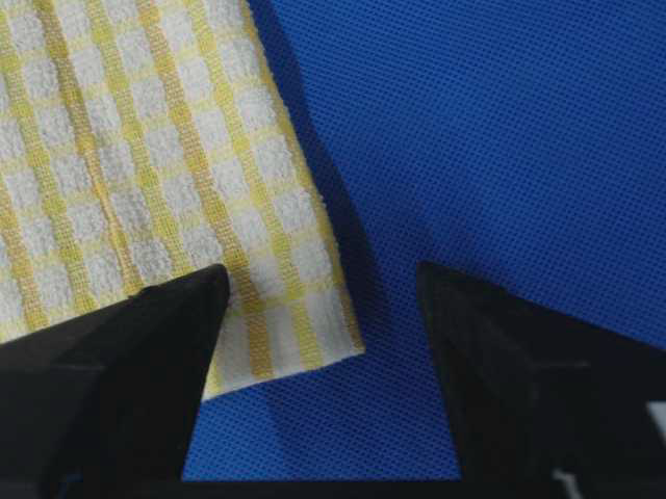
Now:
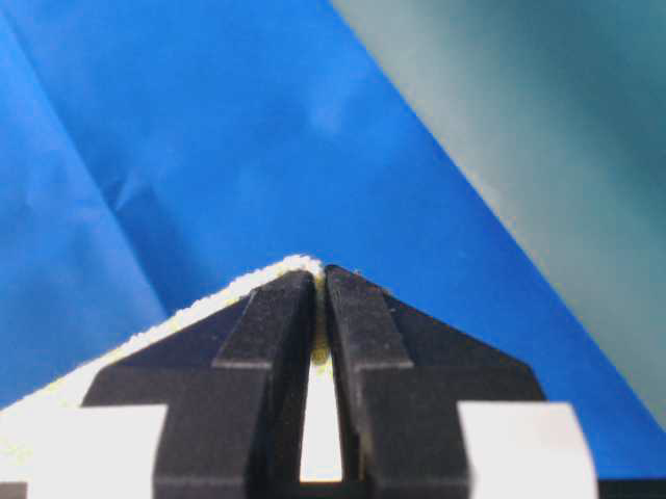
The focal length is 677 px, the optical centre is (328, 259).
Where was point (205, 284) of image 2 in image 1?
out of view
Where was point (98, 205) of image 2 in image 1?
out of view
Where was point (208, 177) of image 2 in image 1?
out of view
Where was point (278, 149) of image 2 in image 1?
out of view
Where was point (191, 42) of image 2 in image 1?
out of view
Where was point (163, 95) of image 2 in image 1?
out of view
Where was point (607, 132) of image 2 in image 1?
out of view
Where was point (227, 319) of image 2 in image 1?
on the gripper
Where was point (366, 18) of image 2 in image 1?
out of view
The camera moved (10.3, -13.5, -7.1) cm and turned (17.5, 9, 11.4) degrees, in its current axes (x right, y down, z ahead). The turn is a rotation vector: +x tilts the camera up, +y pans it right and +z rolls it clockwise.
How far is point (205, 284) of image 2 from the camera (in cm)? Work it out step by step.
In image 1: out of view, so can't triangulate
Depth by eye ≈ 30.3 cm
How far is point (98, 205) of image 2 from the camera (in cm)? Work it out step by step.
In image 1: out of view, so can't triangulate
Depth by eye ≈ 31.6 cm
